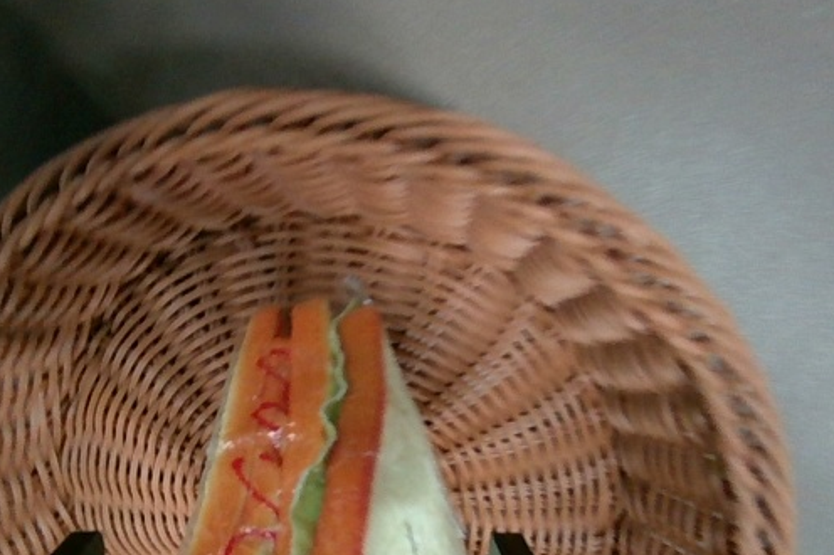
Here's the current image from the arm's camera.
Which of the image's two halves, right or left, should you print if you want the part of the basket at (599,343) out of the print?
Options: right | left
Answer: left
If you stood where the camera is, facing the same way, which way, right or left, would you turn your head to look straight at the basket at (599,343)?
Options: right | left
Answer: right
